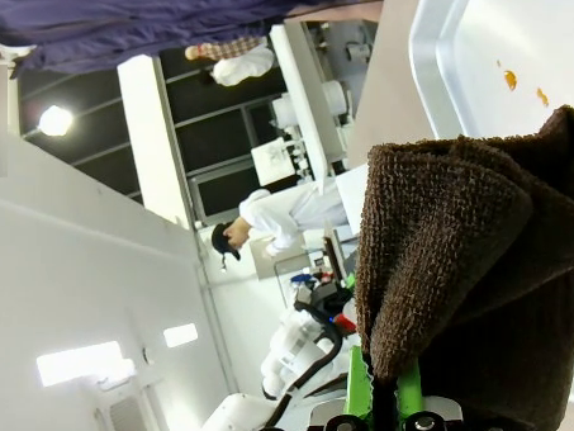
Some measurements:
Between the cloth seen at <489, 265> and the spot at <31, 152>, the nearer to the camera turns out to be the cloth seen at <489, 265>.
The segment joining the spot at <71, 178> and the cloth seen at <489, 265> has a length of 3.6 meters.
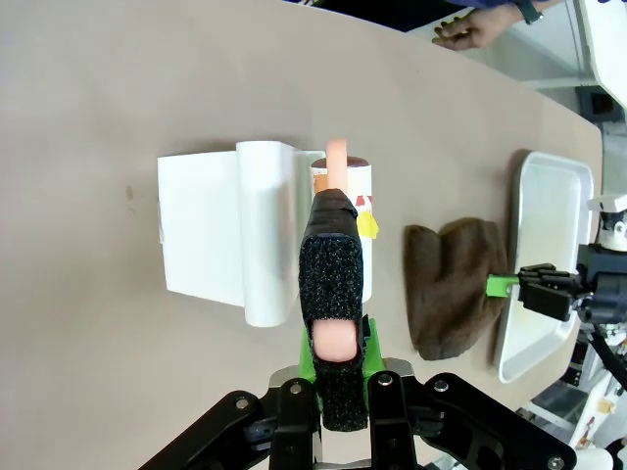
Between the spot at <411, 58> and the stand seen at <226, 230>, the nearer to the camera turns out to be the stand seen at <226, 230>.
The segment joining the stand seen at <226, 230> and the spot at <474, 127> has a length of 0.3 meters.
